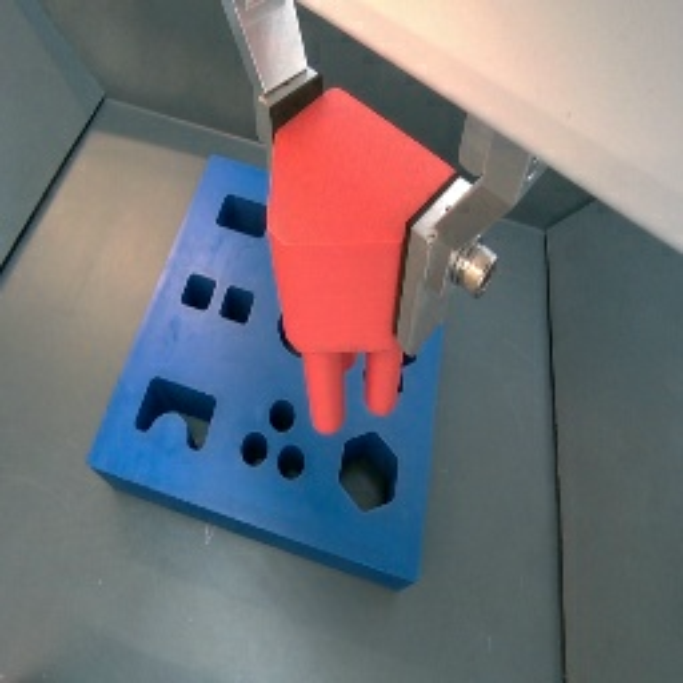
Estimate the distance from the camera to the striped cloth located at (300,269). I don't see any striped cloth in this image.
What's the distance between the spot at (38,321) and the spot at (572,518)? Roughly 46.8 centimeters
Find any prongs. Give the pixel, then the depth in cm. (326,398), 17.4 centimeters
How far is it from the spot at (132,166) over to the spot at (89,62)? Roughly 10.7 centimeters
